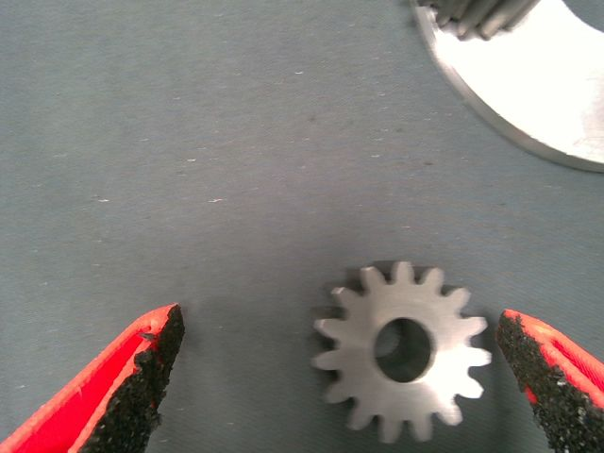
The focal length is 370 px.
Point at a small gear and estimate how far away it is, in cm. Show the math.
Pixel: (411, 401)
Opposite edges: (315, 357), (474, 347)
Apparent span = sqrt((474 - 315)^2 + (357 - 347)^2) = 159 px
Physical span: about 4.0 cm
Distance from the camera = focal length * physical span / apparent span = 370 * 4.0 / 159 = 9.3 cm
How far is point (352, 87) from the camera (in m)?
0.118
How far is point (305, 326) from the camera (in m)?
0.111
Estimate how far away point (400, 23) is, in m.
0.121
